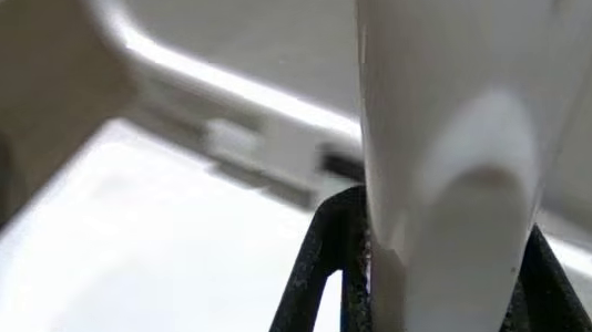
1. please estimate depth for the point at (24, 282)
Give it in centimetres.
Roughly 22.9 cm.
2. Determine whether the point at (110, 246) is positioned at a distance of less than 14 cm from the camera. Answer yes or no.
no
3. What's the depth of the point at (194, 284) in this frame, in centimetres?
Close to 22.9 cm.
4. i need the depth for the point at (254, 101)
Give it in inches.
The depth is 9.1 in.
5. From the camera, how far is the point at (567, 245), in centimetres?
21.3 cm, roughly.
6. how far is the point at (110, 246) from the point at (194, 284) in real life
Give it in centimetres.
Somewhere around 3.2 cm.
